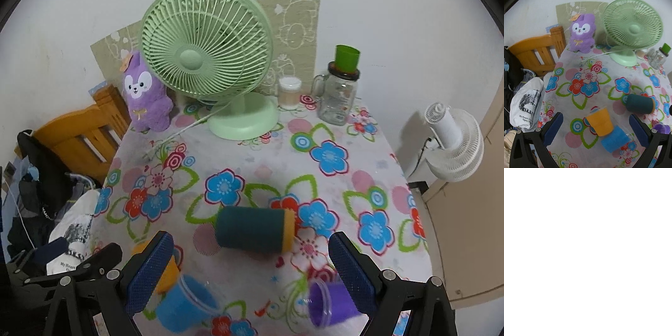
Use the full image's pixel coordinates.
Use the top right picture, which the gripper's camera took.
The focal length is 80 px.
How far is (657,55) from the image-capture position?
1.004 feet

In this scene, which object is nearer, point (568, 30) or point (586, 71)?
point (586, 71)

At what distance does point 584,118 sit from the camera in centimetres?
24.9

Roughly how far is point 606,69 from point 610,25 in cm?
20.0

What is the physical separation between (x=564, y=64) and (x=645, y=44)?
363mm

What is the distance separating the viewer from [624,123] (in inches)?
9.14

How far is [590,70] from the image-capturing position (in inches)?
13.88

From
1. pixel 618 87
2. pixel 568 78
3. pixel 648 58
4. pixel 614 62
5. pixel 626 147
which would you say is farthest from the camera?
pixel 648 58

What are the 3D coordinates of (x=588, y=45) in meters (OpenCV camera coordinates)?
(-0.003, -0.202, 0.378)

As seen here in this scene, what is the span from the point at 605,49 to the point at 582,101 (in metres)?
0.332

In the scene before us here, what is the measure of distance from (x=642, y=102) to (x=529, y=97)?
0.569 metres

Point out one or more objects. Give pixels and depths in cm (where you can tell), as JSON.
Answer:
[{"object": "wooden chair", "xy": [532, 43]}, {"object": "orange cup", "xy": [600, 123], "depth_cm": 19.0}, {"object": "teal cup", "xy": [639, 105], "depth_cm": 21.5}, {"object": "purple cup", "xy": [660, 128]}, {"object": "flowered tablecloth", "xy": [574, 72], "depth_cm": 34.9}, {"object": "light blue cup", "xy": [615, 141], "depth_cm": 16.0}]

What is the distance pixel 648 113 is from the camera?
8.41 inches

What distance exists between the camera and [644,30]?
15.7 cm

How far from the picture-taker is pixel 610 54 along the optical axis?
40.2 cm

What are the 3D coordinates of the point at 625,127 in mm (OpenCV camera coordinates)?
(130, 150, 225)

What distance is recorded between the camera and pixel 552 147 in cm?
19.3

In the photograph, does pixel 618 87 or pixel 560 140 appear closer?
pixel 560 140
